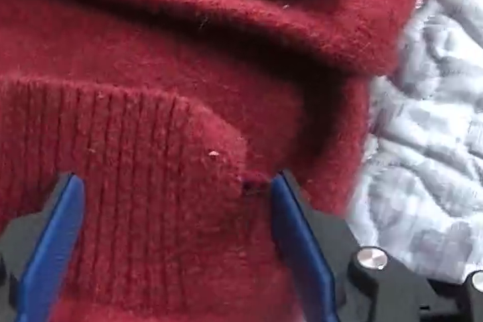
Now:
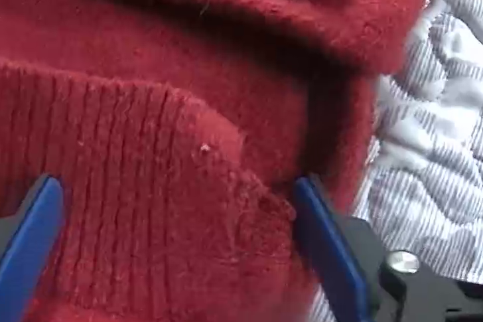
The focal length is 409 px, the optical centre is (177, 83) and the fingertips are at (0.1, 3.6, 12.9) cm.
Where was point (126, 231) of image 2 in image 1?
[140, 232]
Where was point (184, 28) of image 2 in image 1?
[186, 39]
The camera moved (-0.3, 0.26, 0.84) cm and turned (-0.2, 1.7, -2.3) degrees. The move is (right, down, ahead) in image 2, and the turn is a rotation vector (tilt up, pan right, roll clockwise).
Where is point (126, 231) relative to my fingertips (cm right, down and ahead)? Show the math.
Same point in image 1: (140, 232)
Lens distortion: small
With the camera's turn undone = (140, 232) rotated by (0.2, -1.7, 2.3) degrees = (122, 229)
Parallax in x = 122 - 126 = -4 px, too small to triangulate
Estimated depth ≈ 10.8 cm
Right of the camera ≈ -1.4 cm
Down from the camera ≈ 4.1 cm
Offset = (right, down, depth) - fingertips = (-1.4, 4.1, 10.8) - (0.1, 3.6, 12.9) = (-1.5, 0.5, -2.1) cm
Is that point where the fingertips would close? yes
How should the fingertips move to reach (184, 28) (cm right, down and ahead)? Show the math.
Same point in image 1: (186, 39)
Lens distortion: small
With the camera's turn undone = (186, 39) rotated by (0.2, -1.7, 2.3) degrees = (176, 38)
Parallax in y = 38 - 28 = 10 px
Pixels from centre = 38 - 83 = -45 px
Depth = (focal length × move down - pixels from centre × move ahead) / parallax = (409 × 0.26 - (-45) × 0.84) / 10 = (106.34 - (-37.8)) / 10 = 144.14 / 10 = 14.4 cm
Right of the camera = (x - centre x) × depth / focal length = (184 - 177) × 14.4 / 409 = 0.2 cm
Down from the camera = (y - centre y) × depth / focal length = (28 - 83) × 14.4 / 409 = -1.9 cm
Offset = (right, down, depth) - fingertips = (0.2, -1.9, 14.4) - (0.1, 3.6, 12.9) = (0.1, -5.5, 1.5) cm
Is that point where the fingertips would close? no
